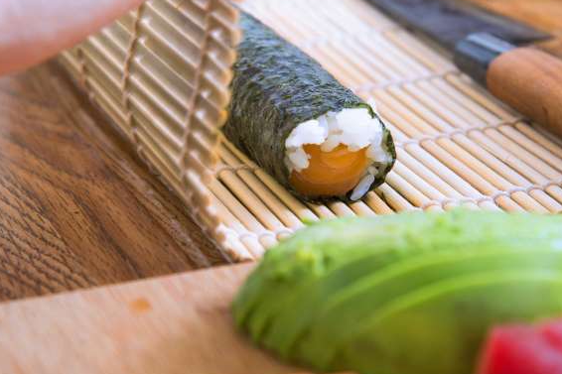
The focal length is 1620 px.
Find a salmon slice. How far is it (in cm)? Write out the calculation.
Pixel: (331, 171)
Edge pixels: (291, 183), (368, 160)
Size in the image = √((368 - 291)² + (183 - 160)²) = 80 px
Real size ≈ 3.0 cm
Distance from the camera = focal length × real size / size in the image = 1620 × 3.0 / 80 = 60.8 cm
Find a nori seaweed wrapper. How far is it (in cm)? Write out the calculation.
Pixel: (283, 99)
Edge pixels: (241, 12), (349, 200)
Size in the image = √((349 - 241)² + (200 - 12)²) = 217 px
Real size ≈ 8.3 cm
Distance from the camera = focal length × real size / size in the image = 1620 × 8.3 / 217 = 62.0 cm
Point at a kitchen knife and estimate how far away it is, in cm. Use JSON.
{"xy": [491, 54], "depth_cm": 69.8}
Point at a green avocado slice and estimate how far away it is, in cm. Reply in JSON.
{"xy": [438, 281], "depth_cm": 48.9}
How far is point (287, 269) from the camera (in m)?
0.502
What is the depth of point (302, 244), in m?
0.510
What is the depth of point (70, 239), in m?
0.592
